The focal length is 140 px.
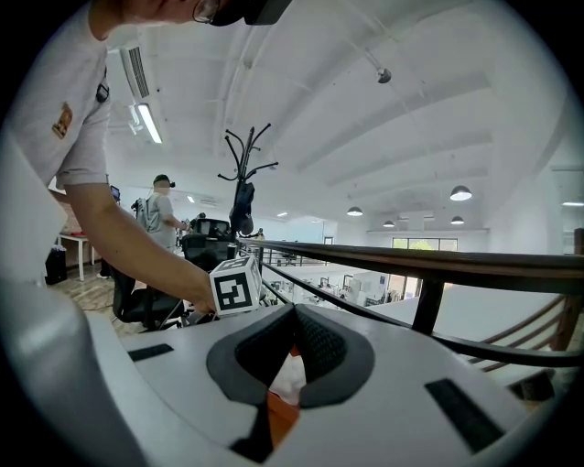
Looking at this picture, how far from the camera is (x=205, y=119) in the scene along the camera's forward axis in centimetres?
269.2

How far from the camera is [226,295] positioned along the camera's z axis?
0.589 feet

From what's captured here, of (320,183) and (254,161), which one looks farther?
(320,183)

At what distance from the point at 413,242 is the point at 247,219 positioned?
337.33 inches

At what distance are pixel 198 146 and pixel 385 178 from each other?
6.966 m

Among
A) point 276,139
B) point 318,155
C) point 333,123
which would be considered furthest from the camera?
point 318,155

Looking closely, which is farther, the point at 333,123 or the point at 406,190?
the point at 406,190

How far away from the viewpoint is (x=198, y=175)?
181.39 inches

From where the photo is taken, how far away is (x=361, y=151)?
12.498 feet

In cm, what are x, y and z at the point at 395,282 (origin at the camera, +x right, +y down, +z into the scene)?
(601.4, 283.4, 665.4)

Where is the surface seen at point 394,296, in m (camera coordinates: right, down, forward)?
(5.960, 3.663, 6.587)

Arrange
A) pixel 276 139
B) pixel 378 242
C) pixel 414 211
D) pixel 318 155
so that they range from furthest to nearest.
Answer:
pixel 378 242, pixel 414 211, pixel 318 155, pixel 276 139

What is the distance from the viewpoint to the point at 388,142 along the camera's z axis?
10.255ft

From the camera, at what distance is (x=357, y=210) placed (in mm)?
4884

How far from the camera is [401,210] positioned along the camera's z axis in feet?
20.482

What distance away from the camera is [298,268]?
608.7 centimetres

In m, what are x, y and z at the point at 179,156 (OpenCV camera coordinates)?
(-4.155, -2.874, 3.917)

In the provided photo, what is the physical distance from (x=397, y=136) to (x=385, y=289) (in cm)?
769.7

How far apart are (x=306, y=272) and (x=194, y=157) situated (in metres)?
6.569

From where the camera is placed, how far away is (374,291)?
22.950 ft

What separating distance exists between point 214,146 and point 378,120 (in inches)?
187.53

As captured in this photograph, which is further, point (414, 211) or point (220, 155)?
point (414, 211)

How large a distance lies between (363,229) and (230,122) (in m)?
7.611
